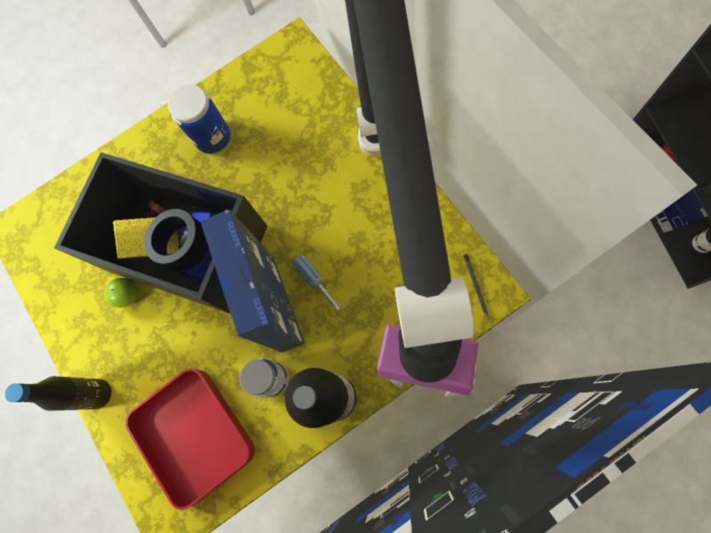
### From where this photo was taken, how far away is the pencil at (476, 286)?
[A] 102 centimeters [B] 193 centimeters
A

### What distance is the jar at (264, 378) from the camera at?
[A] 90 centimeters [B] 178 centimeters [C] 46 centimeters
A

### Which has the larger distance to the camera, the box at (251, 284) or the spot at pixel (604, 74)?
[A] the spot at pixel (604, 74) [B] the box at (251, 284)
A

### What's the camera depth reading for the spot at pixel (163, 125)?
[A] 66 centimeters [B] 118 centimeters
B

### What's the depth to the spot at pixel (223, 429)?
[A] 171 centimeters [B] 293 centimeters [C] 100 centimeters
C

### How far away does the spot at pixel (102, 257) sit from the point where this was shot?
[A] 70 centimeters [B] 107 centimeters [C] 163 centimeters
B

